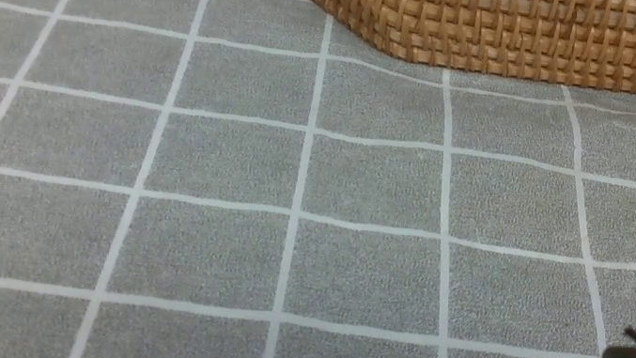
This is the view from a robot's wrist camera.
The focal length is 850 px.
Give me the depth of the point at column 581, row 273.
26.3 cm.
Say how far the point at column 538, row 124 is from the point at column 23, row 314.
18.9 cm.
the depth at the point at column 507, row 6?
31.1 cm.
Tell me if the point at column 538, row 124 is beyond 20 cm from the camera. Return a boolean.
True
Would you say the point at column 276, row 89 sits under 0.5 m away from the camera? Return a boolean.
True
